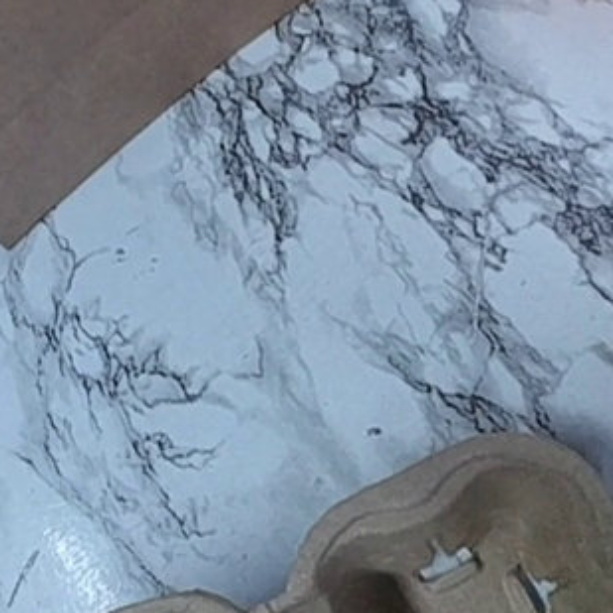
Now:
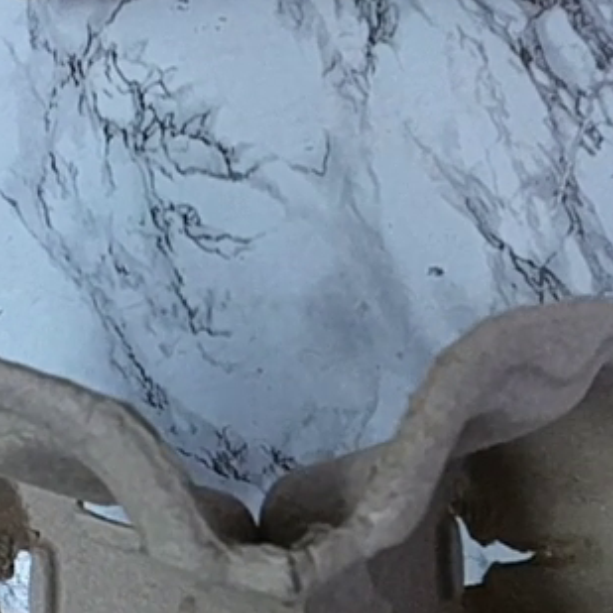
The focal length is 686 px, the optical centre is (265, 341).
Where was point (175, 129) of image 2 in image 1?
[137, 370]
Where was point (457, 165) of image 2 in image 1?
[374, 329]
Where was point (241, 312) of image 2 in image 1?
[219, 512]
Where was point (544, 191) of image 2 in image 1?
[459, 323]
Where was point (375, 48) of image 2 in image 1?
[283, 244]
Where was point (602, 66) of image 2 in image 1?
[491, 178]
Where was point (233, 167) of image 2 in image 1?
[188, 390]
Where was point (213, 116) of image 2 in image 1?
[164, 350]
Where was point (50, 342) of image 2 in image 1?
[80, 568]
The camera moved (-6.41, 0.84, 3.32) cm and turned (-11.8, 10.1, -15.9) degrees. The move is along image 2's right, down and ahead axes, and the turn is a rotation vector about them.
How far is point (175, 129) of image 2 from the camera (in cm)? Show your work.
Same point in image 1: (137, 370)
Lens distortion: too large to triangulate
Estimated depth: about 23.5 cm
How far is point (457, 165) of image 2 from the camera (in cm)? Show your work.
Same point in image 1: (374, 329)
Lens distortion: too large to triangulate
Estimated depth: about 23.0 cm
